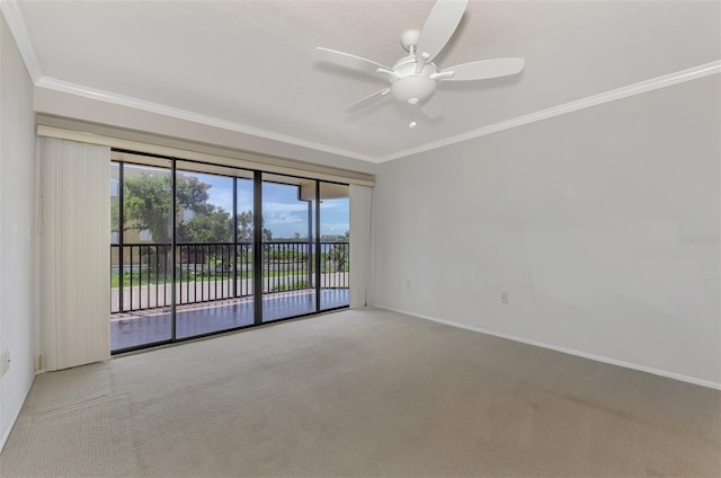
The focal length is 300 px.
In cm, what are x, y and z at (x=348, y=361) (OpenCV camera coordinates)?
(-11, 115, 284)

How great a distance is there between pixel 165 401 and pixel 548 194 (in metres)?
3.85

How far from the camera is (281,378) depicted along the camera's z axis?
2.49 metres

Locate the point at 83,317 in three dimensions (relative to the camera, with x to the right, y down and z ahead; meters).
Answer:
(-2.46, 0.70, 2.70)

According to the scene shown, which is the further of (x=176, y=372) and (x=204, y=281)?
(x=204, y=281)

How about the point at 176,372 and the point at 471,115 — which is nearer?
the point at 176,372

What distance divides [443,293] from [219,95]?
3.43 m

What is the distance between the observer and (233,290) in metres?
5.29

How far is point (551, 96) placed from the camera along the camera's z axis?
9.25 feet

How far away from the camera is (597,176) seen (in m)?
2.86

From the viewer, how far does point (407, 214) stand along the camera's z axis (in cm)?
458

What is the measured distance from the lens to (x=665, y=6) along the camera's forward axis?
5.72ft

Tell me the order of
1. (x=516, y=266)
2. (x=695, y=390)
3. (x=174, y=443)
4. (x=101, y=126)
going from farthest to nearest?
(x=516, y=266) > (x=101, y=126) > (x=695, y=390) > (x=174, y=443)

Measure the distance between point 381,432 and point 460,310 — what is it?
7.93ft

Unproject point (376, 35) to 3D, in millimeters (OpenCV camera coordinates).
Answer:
(106, -1314, 1961)

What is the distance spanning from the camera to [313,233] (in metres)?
5.28

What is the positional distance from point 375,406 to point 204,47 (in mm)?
2749

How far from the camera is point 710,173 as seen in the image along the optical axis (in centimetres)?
236

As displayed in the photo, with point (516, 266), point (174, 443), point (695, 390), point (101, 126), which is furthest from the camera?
point (516, 266)

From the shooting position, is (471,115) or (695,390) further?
(471,115)

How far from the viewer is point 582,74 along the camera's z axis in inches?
96.7

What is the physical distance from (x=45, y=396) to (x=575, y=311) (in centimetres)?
446

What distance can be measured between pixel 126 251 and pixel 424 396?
4572 mm
